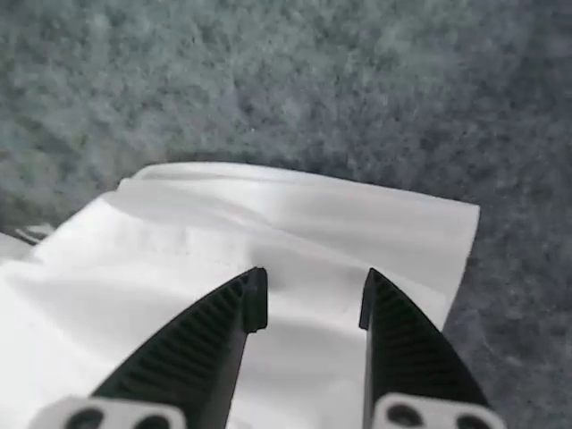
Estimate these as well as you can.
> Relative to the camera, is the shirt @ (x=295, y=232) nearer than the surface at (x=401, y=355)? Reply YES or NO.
NO
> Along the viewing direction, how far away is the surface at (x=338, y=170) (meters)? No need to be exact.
roughly 0.12 m
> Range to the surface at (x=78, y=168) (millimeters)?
roughly 122 mm
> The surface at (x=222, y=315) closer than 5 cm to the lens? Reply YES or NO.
NO
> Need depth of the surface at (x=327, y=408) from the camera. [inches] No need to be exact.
roughly 6 in
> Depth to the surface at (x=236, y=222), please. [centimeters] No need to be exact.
roughly 13 cm
